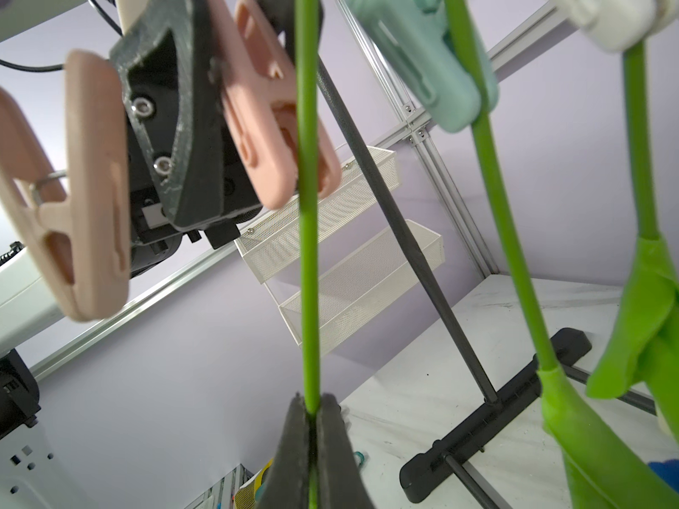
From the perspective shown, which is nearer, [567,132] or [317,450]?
[317,450]

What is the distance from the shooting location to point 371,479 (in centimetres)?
42.8

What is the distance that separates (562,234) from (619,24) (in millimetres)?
590

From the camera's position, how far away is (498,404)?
0.40 m

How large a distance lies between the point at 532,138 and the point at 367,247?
0.34 metres

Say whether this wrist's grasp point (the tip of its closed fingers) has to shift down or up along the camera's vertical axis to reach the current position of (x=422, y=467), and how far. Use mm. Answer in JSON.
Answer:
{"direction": "down", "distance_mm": 200}

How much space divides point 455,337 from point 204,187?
367 millimetres

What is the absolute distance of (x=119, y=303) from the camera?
60 mm

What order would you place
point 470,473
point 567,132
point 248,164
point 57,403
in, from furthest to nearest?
point 57,403, point 567,132, point 470,473, point 248,164

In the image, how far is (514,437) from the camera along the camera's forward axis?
38.1 centimetres

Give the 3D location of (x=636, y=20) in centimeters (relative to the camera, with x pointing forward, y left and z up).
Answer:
(7.1, -6.6, 4.9)

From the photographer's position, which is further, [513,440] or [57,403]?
[57,403]

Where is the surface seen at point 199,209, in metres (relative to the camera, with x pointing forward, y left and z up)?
(0.101, 0.053, 0.016)

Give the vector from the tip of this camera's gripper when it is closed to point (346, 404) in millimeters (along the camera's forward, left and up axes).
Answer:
(504, -21, -238)

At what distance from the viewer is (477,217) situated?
0.72 m

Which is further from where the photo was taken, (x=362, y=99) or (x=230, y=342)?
(x=362, y=99)

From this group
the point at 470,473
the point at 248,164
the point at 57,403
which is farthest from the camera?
the point at 57,403

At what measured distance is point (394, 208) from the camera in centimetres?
34.7

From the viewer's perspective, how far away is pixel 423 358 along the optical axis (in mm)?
597

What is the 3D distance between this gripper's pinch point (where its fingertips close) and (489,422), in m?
0.39

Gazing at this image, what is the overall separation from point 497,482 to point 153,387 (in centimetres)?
59.4

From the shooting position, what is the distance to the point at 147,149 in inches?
3.97

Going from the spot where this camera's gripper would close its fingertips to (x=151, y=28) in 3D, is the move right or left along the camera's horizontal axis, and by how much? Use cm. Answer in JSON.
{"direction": "left", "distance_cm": 4.3}

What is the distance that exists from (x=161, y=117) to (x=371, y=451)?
51.5 cm

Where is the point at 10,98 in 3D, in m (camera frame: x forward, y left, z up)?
(0.058, 0.077, 0.034)

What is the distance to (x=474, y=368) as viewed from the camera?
39.2 cm

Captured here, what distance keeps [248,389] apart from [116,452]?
0.28 meters
